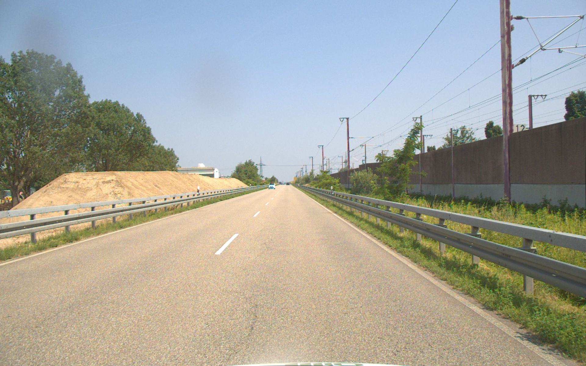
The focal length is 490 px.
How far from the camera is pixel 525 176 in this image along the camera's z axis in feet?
69.9

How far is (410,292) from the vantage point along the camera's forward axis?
7033 mm

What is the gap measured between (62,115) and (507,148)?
103 feet

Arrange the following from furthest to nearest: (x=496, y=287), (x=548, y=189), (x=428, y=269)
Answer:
(x=548, y=189) → (x=428, y=269) → (x=496, y=287)

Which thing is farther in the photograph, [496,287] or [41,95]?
[41,95]

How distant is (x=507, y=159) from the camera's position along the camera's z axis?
907 inches

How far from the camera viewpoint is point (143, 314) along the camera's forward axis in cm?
579

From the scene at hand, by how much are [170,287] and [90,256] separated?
3893mm

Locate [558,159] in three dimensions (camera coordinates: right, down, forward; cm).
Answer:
(988, -73, 1872)

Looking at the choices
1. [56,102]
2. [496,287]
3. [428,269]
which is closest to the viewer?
[496,287]

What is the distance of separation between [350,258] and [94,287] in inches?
196

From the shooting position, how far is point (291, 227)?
55.5 ft

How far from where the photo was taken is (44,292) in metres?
6.98

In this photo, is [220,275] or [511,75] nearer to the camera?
[220,275]

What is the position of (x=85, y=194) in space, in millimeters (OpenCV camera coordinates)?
(-13096, 851, 30458)

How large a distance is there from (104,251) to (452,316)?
8060 millimetres

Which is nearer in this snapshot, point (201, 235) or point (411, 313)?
point (411, 313)

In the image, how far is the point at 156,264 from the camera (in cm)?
929

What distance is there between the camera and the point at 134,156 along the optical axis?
214ft

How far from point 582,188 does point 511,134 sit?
5.78 meters

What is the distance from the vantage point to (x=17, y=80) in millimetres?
34663

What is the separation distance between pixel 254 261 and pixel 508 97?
17.7 m

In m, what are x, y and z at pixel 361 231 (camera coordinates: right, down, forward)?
(2.05, 1.56, 15.77)
